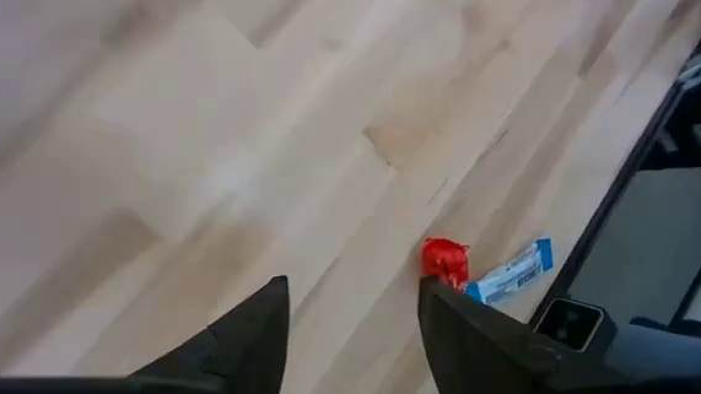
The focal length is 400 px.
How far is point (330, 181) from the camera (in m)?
0.277
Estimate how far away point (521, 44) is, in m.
0.337
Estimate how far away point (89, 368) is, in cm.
22.7
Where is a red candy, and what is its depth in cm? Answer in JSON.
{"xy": [445, 253], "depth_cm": 29.0}
